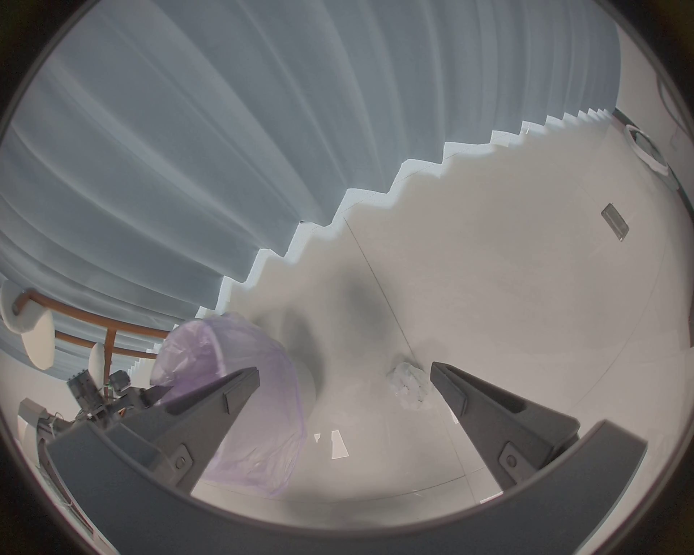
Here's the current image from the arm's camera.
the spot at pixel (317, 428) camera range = 0.389 meters.
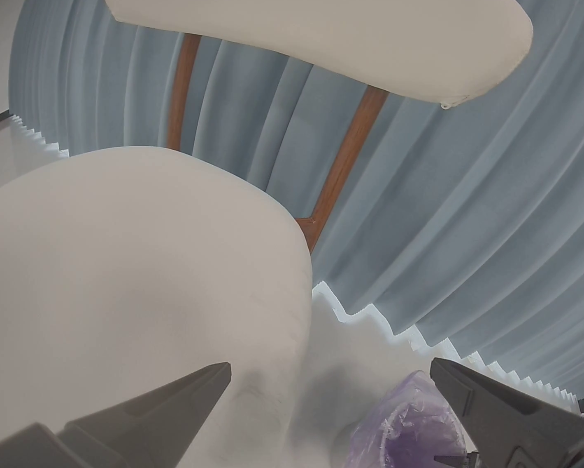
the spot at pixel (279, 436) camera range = 0.098 meters.
